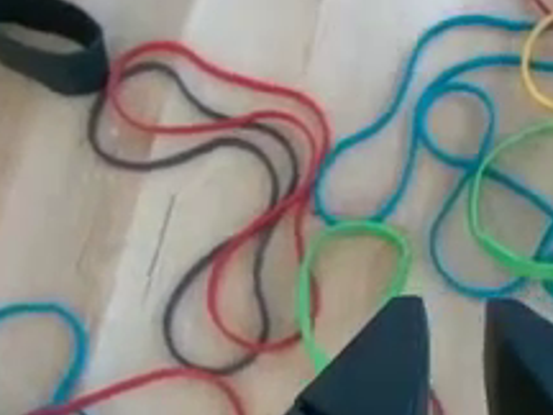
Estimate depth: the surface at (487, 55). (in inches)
10.8 in

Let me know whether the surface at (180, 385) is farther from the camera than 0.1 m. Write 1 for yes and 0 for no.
1

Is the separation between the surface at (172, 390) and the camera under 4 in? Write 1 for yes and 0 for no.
0

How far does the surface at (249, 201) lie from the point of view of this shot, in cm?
27.1 cm

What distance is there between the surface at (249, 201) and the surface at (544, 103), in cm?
10.0 cm

